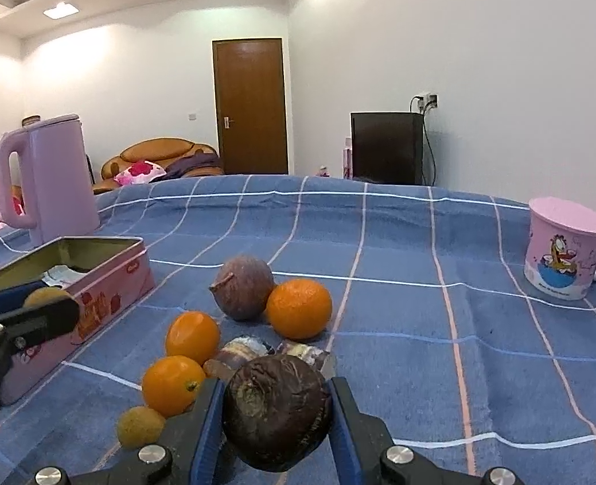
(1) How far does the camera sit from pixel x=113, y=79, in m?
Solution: ~3.666 m
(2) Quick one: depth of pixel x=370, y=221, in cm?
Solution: ~44.3 cm
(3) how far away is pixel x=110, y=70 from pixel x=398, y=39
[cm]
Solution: ~358.7 cm
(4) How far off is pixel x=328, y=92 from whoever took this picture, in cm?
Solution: ~301.8 cm
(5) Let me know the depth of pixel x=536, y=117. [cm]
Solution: ~97.2 cm
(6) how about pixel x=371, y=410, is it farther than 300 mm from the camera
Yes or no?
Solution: no
